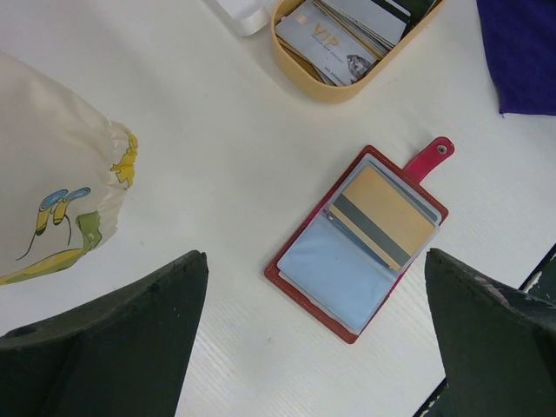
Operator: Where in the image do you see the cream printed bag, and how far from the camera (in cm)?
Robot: [24, 174], 14.6 centimeters
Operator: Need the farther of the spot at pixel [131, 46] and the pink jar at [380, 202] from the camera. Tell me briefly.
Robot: I can't find the pink jar in this picture.
